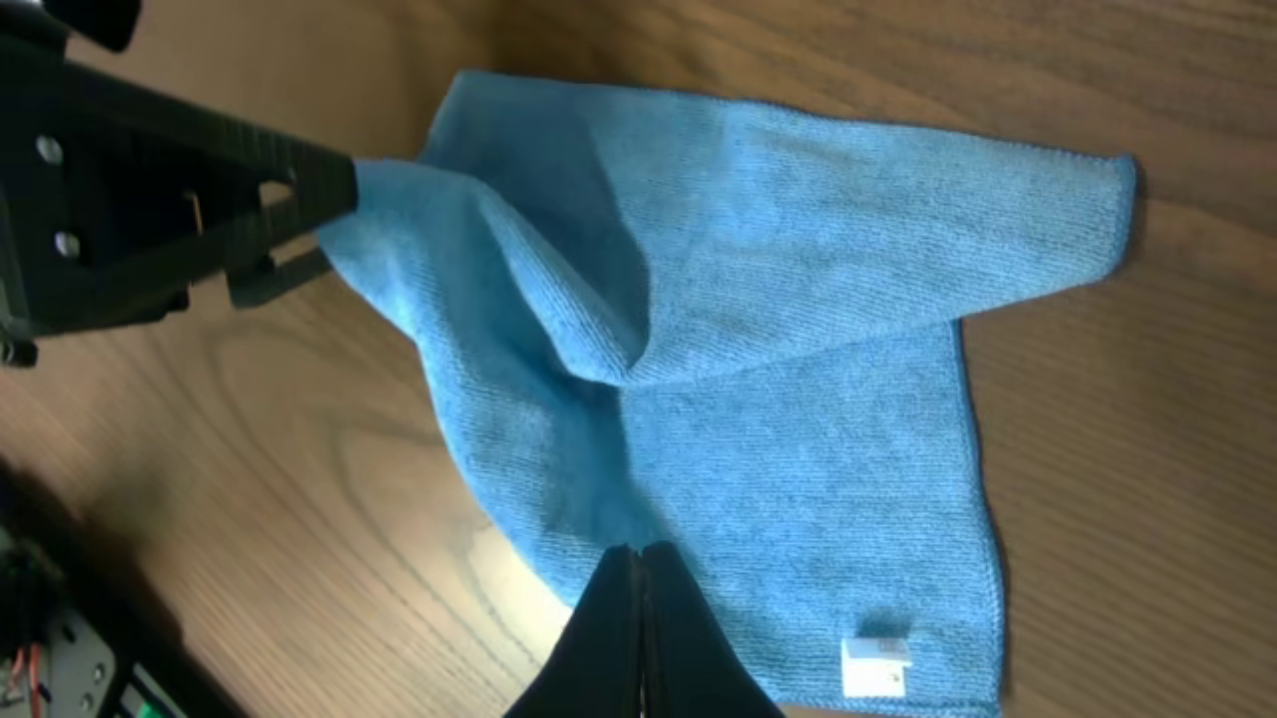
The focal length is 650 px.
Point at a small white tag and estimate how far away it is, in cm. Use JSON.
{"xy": [874, 661], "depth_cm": 23.1}
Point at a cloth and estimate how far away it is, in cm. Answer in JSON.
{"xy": [675, 270], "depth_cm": 26.9}
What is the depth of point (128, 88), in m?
0.149
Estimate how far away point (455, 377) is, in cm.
23.4
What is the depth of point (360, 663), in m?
0.323
